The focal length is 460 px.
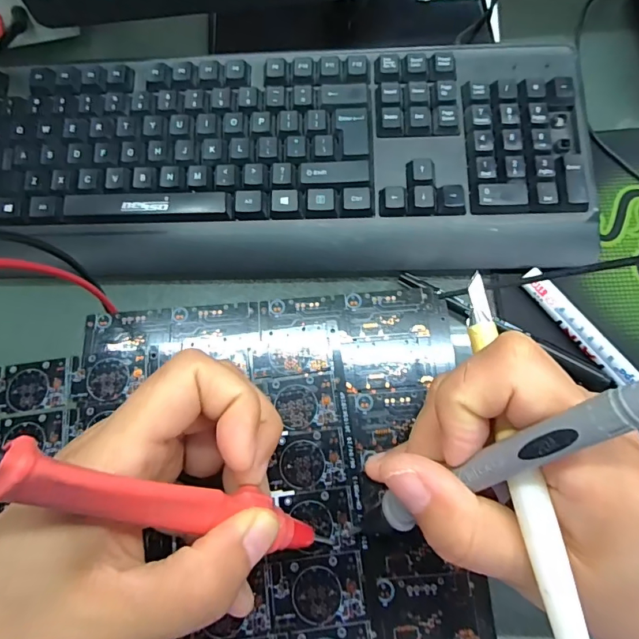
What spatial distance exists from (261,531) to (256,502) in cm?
1.1

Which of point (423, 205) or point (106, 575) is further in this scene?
point (423, 205)

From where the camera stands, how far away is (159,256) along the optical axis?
0.311 m

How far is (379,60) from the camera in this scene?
30.9 cm

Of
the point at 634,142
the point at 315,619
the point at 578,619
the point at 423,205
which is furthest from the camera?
the point at 634,142

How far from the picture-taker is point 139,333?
221 millimetres

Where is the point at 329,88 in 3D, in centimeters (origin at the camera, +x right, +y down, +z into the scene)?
(0.7, -16.3, 30.9)

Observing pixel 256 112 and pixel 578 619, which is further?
pixel 256 112

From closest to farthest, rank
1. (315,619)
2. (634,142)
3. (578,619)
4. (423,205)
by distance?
(578,619) → (315,619) → (423,205) → (634,142)

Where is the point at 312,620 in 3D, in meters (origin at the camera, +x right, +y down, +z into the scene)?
(-0.003, 0.115, 0.183)

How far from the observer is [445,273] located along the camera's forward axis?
1.022ft

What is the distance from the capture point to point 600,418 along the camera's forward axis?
109 mm

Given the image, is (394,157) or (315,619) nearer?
(315,619)

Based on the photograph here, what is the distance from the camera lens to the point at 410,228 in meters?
0.304

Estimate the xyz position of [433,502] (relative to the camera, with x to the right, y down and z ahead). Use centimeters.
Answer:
(3.3, 5.2, 13.5)

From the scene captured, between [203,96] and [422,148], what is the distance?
15.8 centimetres

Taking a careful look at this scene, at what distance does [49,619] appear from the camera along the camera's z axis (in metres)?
0.127

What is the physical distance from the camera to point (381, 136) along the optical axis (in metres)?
0.308

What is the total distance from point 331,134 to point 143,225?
5.59 inches

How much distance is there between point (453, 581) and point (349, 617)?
43 mm

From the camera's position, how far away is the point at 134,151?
1.013ft

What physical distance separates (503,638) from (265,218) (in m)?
0.287

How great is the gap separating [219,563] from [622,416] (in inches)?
4.44
